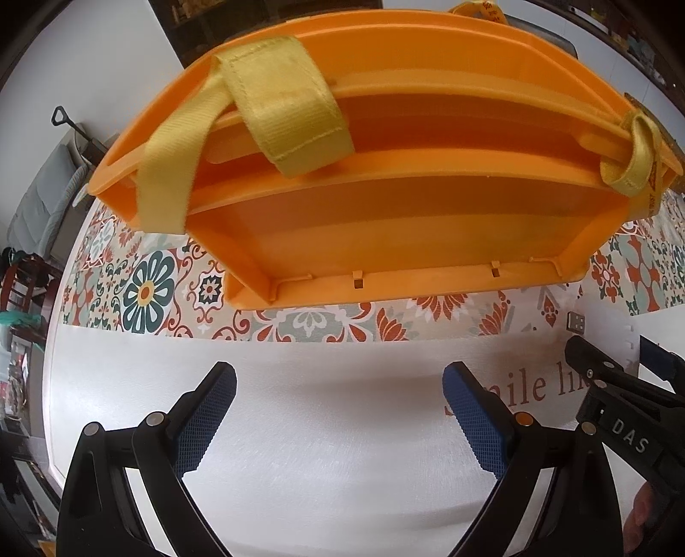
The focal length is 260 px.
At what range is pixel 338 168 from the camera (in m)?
0.072

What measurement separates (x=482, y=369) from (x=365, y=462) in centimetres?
9.7

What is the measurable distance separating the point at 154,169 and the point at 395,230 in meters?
0.106

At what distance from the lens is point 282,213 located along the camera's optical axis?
10.7 cm

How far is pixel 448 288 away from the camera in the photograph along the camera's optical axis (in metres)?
0.159

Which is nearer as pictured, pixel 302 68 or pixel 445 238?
pixel 302 68

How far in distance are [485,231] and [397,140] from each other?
82mm

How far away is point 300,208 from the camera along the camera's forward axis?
0.106 metres

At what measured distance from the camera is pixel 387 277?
0.167m

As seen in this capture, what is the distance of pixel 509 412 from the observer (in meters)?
0.069

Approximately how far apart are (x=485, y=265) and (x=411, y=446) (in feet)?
0.418

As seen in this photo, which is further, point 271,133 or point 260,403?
point 260,403

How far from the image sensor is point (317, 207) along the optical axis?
10.5 cm

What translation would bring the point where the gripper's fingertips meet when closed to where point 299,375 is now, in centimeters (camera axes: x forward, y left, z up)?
(3.8, 2.7, -2.1)

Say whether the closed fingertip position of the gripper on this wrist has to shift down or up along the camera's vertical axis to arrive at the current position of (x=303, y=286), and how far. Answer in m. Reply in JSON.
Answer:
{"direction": "up", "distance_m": 0.038}

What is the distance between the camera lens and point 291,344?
7.00 inches

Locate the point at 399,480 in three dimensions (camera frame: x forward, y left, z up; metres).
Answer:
(0.132, -0.038, -0.119)

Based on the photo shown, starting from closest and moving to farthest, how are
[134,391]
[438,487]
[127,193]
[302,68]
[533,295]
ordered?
[302,68]
[127,193]
[438,487]
[533,295]
[134,391]

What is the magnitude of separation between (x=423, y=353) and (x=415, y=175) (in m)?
0.121

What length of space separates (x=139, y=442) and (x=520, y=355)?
0.208 metres

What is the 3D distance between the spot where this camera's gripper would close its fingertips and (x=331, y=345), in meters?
0.043

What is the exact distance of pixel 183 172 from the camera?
0.058 m

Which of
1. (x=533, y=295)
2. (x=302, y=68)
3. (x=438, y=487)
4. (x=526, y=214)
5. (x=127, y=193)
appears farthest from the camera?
(x=533, y=295)

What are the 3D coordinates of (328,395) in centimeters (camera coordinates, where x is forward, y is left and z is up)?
(16.1, 0.7, -6.7)

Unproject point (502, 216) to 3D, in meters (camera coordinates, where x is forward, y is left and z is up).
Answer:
(0.109, -0.081, 0.038)

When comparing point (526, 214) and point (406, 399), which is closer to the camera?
point (526, 214)

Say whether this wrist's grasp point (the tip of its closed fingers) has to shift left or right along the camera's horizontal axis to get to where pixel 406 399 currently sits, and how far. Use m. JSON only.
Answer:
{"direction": "right", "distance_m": 0.042}
